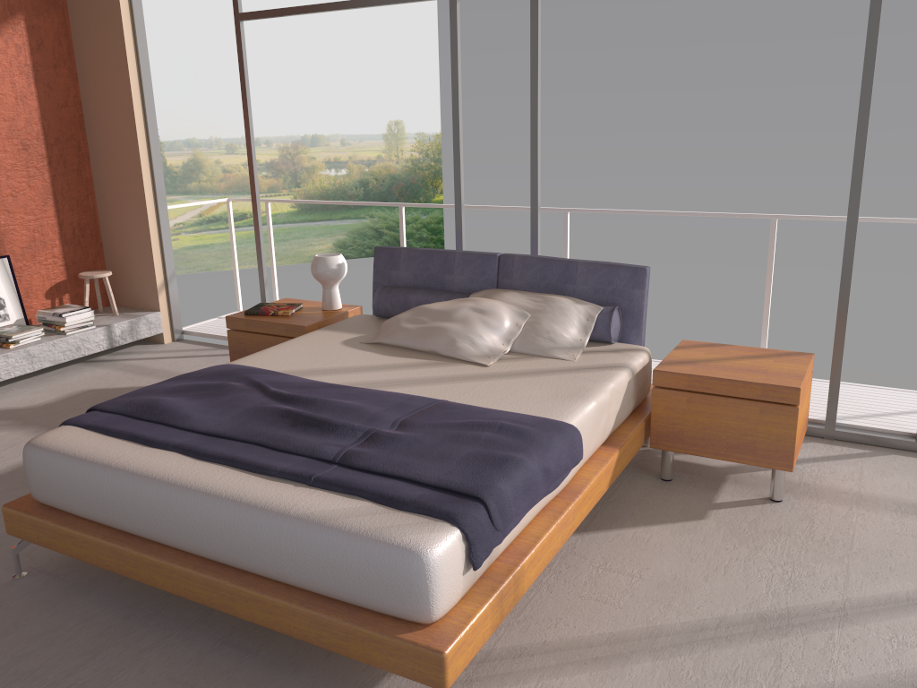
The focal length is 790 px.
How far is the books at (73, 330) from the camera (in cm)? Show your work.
Edges: (43, 329), (95, 327)
Physical span ≈ 38.6 cm
Apparent span = √((95 − 43)² + (329 − 327)²) = 52 px
Depth = focal length × physical span / apparent span = 790 × 38.6 / 52 = 586.4 cm
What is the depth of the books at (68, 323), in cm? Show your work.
Edges: (38, 321), (94, 320)
Physical span ≈ 41.3 cm
Apparent span = √((94 − 38)² + (321 − 320)²) = 56 px
Depth = focal length × physical span / apparent span = 790 × 41.3 / 56 = 582.6 cm
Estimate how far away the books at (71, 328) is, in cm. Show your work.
Edges: (43, 328), (95, 326)
Physical span ≈ 37.6 cm
Apparent span = √((95 − 43)² + (328 − 326)²) = 52 px
Depth = focal length × physical span / apparent span = 790 × 37.6 / 52 = 571.2 cm
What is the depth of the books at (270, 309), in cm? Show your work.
Edges: (245, 310), (300, 310)
Physical span ≈ 34.0 cm
Apparent span = 300 − 245 = 55 px
Depth = focal length × physical span / apparent span = 790 × 34.0 / 55 = 488.4 cm
